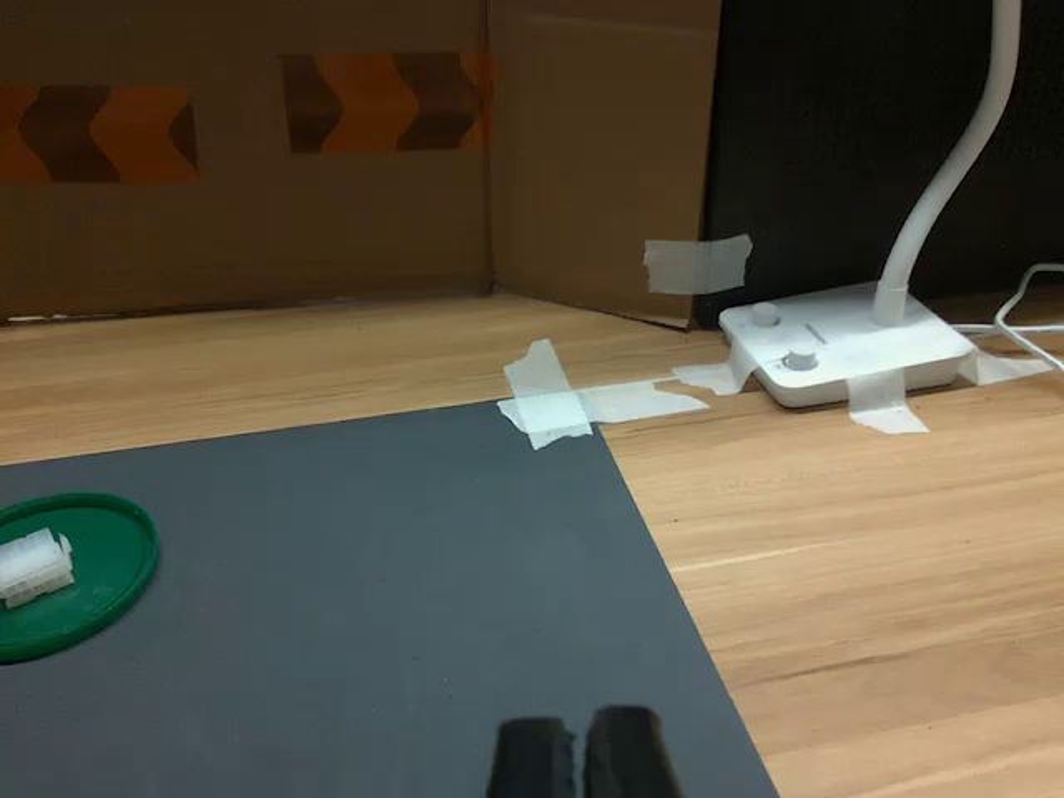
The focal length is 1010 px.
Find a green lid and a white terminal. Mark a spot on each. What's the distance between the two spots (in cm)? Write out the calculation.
Green lid: at (108, 531), depth ≈ 42.2 cm
White terminal: at (35, 561), depth ≈ 38.7 cm
Gap across the image ≈ 1.5 cm
Depth gap = 42.2 - 38.7 = 3.5 cm
Straight-line distance = √(gap across the image² + depth gap²) = √(1.5² + 3.5²) = 3.8 cm
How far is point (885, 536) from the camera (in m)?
0.422
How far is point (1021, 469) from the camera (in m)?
0.460
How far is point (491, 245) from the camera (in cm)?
59.8
